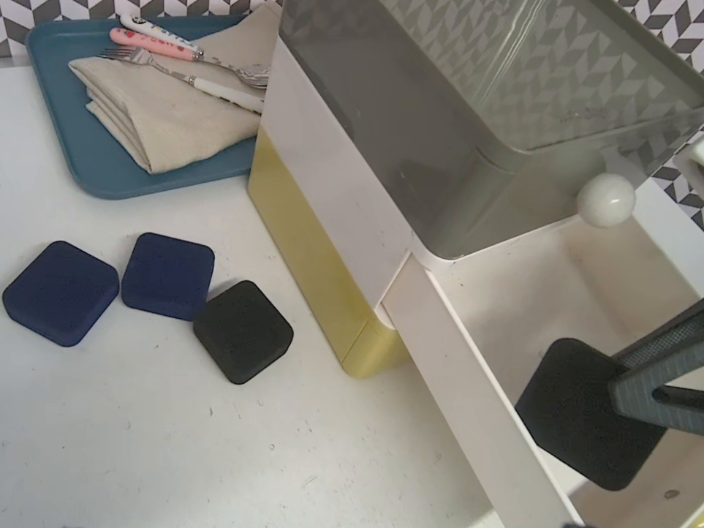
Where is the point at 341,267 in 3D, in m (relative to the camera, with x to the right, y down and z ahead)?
(-0.009, 0.003, 0.344)

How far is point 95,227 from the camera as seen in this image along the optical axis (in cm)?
37.4

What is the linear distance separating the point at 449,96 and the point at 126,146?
300 mm

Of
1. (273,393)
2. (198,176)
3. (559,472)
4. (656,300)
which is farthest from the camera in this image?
(198,176)

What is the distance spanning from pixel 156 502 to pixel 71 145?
0.29 meters

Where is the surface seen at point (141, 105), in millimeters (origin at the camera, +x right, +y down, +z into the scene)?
(-185, -129, 410)

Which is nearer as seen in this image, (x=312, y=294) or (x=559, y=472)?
(x=559, y=472)

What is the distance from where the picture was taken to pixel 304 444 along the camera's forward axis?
0.34m

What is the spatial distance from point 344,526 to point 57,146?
1.213ft

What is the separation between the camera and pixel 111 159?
0.41 m

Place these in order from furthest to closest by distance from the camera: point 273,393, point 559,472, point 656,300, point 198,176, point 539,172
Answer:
point 198,176
point 656,300
point 273,393
point 559,472
point 539,172

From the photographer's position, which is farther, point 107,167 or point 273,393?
point 107,167

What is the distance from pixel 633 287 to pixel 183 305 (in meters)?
0.33

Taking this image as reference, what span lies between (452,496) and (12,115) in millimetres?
468

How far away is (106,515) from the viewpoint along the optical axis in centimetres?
27.5

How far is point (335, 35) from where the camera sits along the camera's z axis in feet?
0.92

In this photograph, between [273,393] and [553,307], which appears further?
[553,307]

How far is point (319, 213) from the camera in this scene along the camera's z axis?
0.35m

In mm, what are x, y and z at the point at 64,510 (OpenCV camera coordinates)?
(-169, 135, 269)

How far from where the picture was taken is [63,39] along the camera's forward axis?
45.7 centimetres

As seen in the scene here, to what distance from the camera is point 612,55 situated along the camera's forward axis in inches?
13.14

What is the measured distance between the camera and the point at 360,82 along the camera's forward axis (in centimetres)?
27.4

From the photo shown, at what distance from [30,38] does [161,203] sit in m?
0.21
